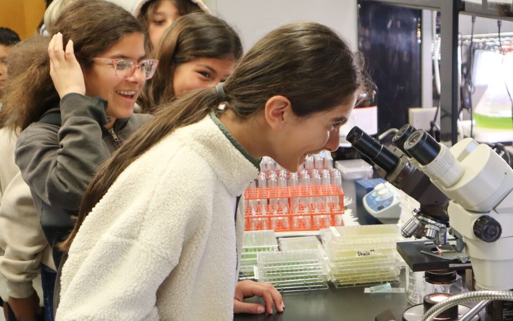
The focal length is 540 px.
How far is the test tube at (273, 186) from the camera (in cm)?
222.6
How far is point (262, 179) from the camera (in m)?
2.312
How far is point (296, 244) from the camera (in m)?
1.763
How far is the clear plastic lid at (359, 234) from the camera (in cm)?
168.6
